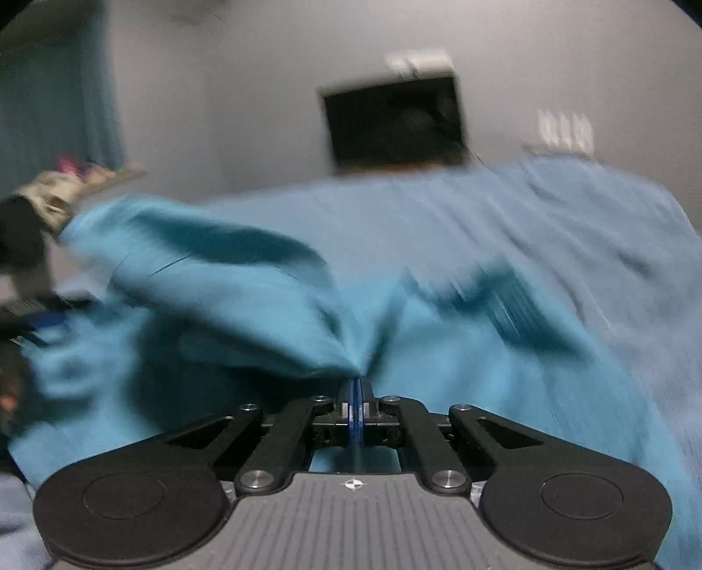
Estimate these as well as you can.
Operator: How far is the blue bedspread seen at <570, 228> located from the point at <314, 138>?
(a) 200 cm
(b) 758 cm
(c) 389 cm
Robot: a
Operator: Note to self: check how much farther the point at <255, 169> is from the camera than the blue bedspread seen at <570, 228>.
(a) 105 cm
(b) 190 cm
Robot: b
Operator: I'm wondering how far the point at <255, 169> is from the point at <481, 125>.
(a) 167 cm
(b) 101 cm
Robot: a
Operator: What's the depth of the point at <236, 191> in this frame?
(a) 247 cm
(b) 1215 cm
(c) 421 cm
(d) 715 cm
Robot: a
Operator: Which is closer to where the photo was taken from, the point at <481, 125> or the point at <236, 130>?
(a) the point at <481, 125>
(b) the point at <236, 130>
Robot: a
